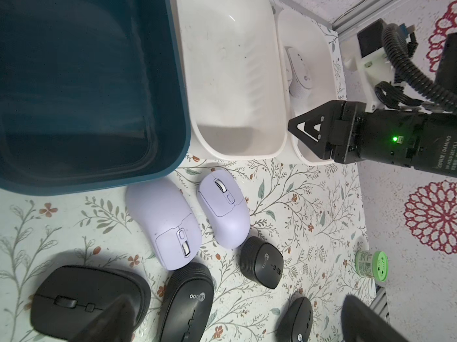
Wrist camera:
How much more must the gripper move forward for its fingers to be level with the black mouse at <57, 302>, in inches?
2.4 inches or so.
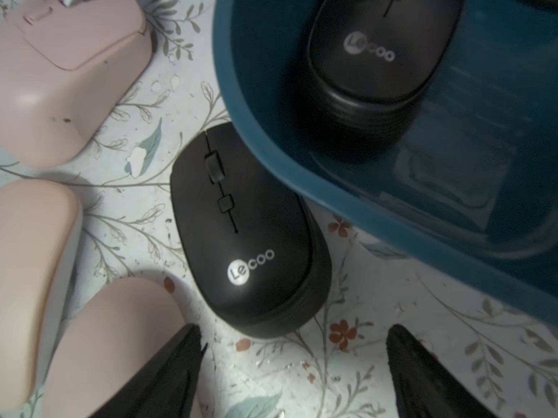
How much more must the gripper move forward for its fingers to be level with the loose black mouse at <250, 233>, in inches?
0.8 inches or so.
